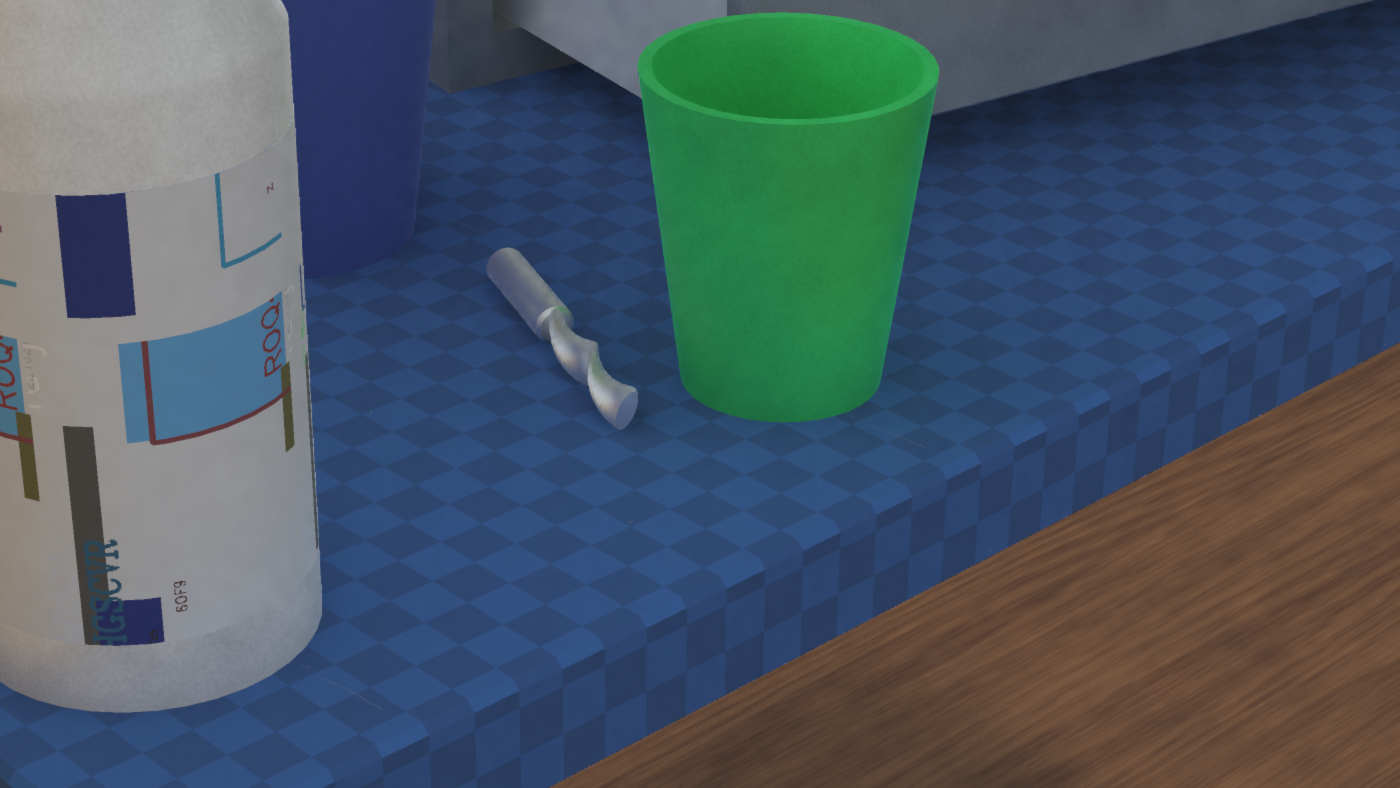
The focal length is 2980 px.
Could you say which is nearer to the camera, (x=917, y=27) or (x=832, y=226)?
(x=832, y=226)

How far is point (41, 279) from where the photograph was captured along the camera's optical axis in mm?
522

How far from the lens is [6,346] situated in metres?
0.531

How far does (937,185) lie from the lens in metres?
0.784

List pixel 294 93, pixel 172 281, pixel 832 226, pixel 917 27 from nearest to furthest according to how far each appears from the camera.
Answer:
pixel 172 281, pixel 832 226, pixel 294 93, pixel 917 27

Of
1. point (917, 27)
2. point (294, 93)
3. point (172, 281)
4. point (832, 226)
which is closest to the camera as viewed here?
point (172, 281)

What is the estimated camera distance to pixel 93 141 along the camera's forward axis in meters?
0.509

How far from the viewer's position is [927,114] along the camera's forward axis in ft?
2.118

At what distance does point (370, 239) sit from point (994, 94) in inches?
6.90

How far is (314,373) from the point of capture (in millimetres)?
687

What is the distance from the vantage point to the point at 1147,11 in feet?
2.669

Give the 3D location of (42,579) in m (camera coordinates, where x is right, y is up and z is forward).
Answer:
(-0.122, -0.034, 0.552)

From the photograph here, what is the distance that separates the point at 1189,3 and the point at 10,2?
0.405 metres

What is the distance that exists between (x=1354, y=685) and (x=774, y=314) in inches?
46.31

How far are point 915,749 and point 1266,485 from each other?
395 mm

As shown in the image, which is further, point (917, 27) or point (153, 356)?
point (917, 27)

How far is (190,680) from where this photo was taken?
564 mm

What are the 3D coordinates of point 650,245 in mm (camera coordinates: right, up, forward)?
(-12, 37, 750)

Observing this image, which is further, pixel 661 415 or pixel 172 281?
pixel 661 415

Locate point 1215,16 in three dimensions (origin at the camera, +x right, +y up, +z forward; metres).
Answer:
(0.143, 0.105, 0.829)

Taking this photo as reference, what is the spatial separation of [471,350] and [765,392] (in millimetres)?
77

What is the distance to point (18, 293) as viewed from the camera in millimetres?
524

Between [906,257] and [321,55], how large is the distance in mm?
154
